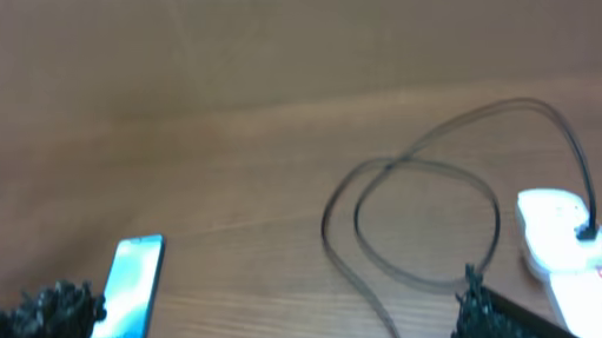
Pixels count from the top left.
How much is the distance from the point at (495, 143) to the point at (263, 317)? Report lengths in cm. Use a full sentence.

A straight line from the point at (495, 143) to the point at (263, 317) would be 39.3 cm long.

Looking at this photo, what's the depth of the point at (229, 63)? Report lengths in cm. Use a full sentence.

The point at (229, 63) sits 66.5 cm from the camera.

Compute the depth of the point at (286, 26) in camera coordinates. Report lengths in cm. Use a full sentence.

The point at (286, 26) has a depth from the camera of 60.6 cm.

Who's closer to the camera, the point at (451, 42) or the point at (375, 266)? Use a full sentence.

In the depth comparison of the point at (451, 42) and the point at (375, 266), the closer one is the point at (375, 266).

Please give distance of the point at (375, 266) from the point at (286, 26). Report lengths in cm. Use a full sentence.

The direct distance between the point at (375, 266) and the point at (286, 26) works out to 38.9 cm.

